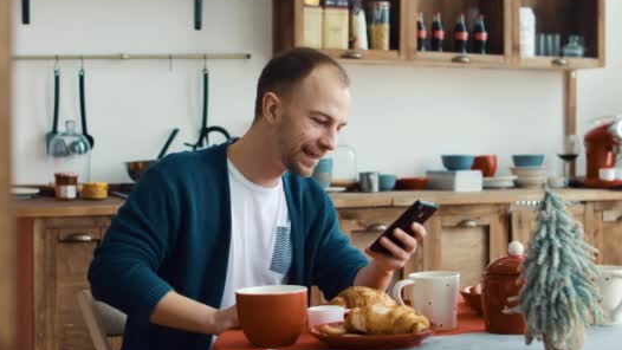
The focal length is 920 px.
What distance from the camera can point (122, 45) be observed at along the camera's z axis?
3.59 m

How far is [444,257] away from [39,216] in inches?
59.2

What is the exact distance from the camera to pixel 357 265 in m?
1.81

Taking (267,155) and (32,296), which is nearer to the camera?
(267,155)

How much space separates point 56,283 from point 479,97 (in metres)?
2.16

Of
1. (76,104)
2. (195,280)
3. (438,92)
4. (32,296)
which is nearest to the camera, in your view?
(195,280)

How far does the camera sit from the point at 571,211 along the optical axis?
3721 mm

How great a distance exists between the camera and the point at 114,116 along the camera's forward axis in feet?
11.8

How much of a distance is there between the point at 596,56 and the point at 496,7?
0.53 meters

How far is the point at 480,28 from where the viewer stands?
3929 millimetres

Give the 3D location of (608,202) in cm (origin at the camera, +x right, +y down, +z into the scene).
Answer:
(123, 11, 384)

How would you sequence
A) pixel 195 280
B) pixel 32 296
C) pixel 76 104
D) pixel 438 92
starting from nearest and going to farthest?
pixel 195 280, pixel 32 296, pixel 76 104, pixel 438 92

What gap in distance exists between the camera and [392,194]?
3.53 metres

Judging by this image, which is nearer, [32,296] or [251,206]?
[251,206]

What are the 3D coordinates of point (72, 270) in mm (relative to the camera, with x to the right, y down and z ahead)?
(-770, 308, 2984)

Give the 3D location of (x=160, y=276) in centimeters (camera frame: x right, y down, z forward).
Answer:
(-29, 20, 180)

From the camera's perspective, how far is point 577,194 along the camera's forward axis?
3760 millimetres

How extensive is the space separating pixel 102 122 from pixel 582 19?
2218 mm

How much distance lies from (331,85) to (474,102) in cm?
258

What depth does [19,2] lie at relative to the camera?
345 centimetres

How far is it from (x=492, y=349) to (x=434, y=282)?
0.19 meters

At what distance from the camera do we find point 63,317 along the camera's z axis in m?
2.99
